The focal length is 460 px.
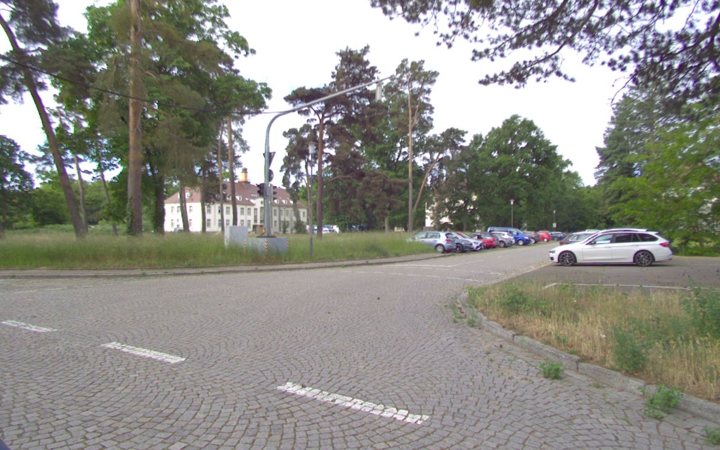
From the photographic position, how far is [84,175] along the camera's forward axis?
58783 millimetres

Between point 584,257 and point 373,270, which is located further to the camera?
point 584,257

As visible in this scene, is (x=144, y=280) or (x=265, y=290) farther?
(x=144, y=280)

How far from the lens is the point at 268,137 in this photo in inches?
807

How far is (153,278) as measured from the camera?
626 inches

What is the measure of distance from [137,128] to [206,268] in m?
6.58

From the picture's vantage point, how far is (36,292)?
11.3 meters

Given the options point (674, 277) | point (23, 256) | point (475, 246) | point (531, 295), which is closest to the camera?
point (531, 295)

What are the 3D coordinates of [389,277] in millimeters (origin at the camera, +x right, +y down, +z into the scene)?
(952, 1689, 15072)

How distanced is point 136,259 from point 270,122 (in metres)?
7.93

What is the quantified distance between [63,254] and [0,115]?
8.87 metres

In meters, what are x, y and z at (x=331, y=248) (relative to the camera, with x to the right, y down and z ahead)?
(-1.47, 1.16, 23.02)

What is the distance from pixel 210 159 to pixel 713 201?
25.7 metres

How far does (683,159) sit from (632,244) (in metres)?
10.9

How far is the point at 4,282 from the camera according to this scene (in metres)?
14.1

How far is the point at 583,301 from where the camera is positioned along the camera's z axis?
309 inches

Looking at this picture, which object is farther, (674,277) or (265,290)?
(674,277)

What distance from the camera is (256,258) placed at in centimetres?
1912

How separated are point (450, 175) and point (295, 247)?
195 ft

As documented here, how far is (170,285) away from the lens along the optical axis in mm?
13123

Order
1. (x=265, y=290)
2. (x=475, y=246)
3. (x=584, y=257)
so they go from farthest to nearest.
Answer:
(x=475, y=246), (x=584, y=257), (x=265, y=290)

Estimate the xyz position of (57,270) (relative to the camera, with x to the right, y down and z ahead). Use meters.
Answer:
(-10.99, 1.62, 16.32)

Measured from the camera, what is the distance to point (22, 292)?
11531mm
